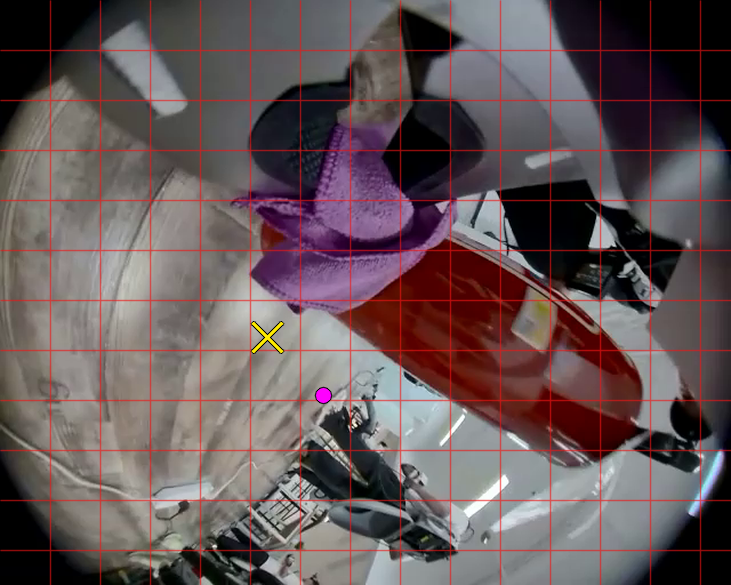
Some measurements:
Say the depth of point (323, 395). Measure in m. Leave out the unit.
0.766

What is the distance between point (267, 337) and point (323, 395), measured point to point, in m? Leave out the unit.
0.657

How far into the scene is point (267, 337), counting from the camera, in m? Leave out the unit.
0.260

